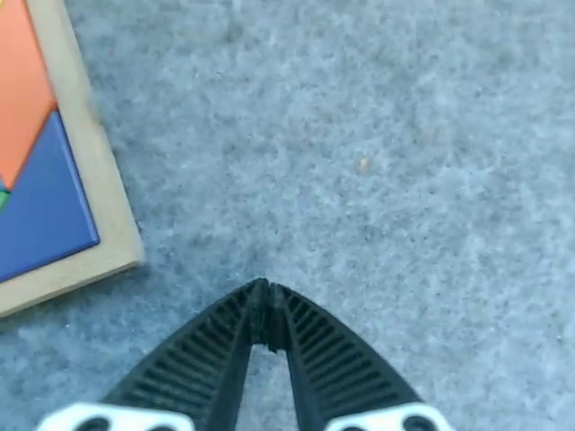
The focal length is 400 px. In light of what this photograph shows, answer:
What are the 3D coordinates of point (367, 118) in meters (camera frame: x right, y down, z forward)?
(0.024, -0.034, 0.140)

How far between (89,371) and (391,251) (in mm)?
107

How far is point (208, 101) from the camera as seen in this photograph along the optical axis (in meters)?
0.143

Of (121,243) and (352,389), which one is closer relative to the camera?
(352,389)

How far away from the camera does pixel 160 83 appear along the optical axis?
0.145 meters

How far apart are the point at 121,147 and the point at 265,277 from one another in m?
0.068

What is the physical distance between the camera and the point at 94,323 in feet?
0.446

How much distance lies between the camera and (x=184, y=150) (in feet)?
0.464

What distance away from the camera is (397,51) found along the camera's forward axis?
0.467 feet

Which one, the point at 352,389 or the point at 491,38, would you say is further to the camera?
the point at 491,38

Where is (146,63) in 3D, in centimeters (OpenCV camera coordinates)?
(-5.4, -5.5, 14.6)

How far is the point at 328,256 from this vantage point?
5.28 inches

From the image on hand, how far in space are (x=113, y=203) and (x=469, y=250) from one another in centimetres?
11.7

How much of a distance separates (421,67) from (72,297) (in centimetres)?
14.3

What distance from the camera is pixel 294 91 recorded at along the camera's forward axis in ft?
0.467

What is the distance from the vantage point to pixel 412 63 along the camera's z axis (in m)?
0.141

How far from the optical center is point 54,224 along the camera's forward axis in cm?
13.2

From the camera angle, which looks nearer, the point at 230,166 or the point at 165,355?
the point at 165,355

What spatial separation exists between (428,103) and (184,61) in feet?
0.286

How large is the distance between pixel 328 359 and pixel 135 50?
4.97 inches

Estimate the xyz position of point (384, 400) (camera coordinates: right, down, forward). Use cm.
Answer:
(1.7, 3.6, 8.0)
